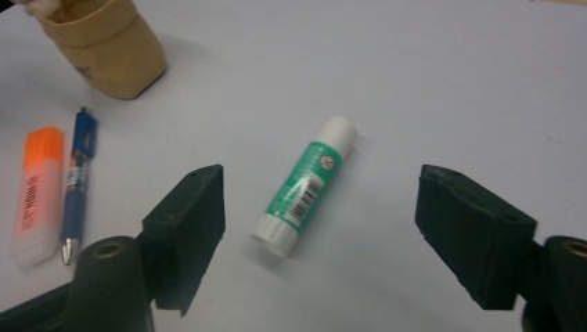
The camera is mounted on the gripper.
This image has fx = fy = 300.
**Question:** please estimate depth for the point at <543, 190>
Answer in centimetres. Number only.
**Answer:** 18.0

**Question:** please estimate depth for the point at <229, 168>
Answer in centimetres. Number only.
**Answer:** 22.0

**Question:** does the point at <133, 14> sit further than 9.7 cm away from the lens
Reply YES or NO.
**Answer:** YES.

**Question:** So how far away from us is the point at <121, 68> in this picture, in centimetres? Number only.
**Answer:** 25.0

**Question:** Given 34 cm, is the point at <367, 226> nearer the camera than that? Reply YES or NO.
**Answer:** YES.

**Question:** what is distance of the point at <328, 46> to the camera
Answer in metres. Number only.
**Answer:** 0.283

